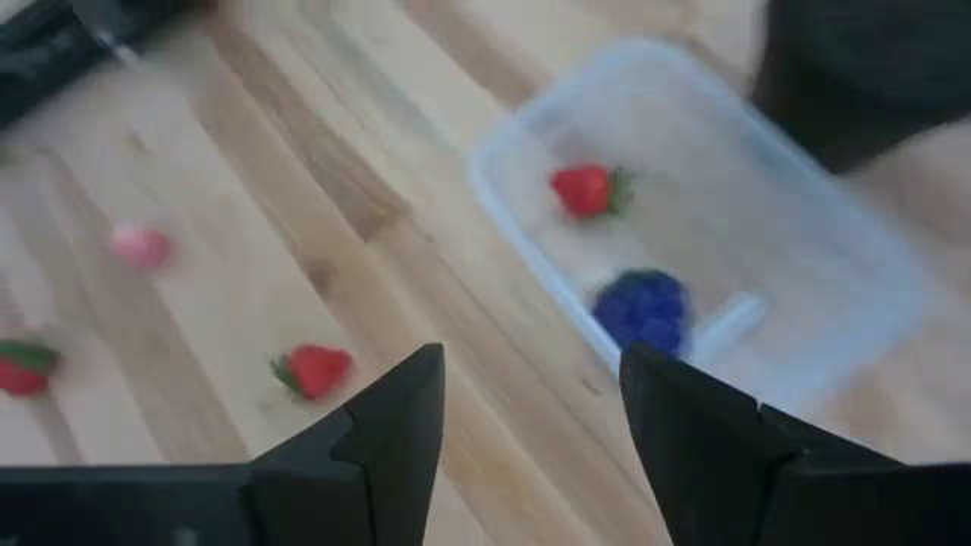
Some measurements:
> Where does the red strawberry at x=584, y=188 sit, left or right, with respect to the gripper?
Looks like right.
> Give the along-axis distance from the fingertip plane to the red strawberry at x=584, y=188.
7.3 inches.
